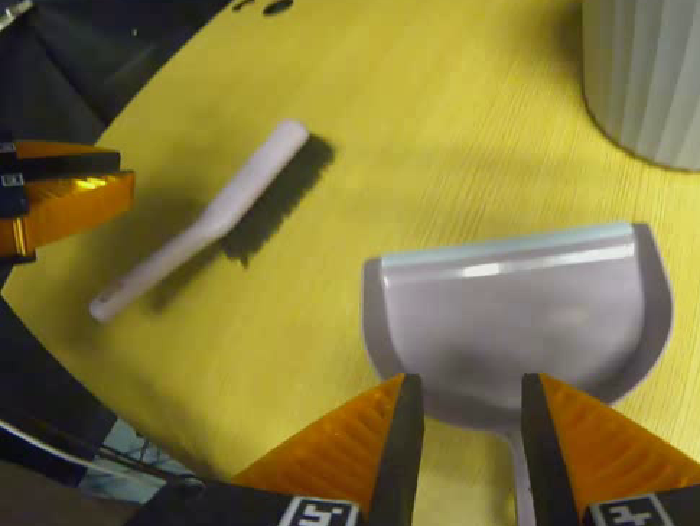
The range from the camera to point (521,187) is 363 millimetres.
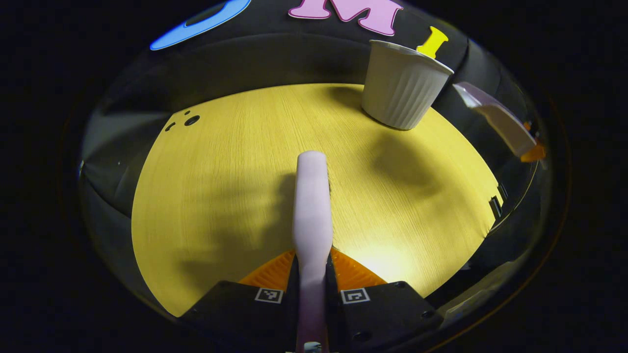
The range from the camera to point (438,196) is 249 millimetres.
